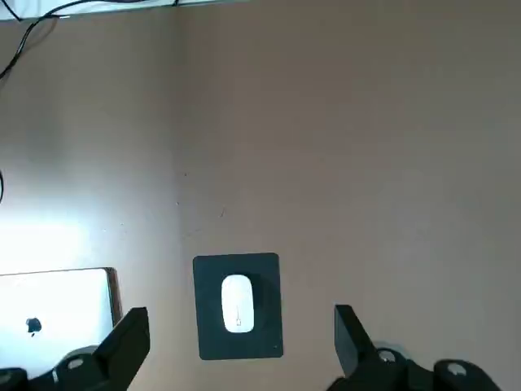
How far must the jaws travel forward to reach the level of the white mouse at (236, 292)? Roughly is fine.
0.40 m
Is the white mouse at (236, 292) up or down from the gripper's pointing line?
down
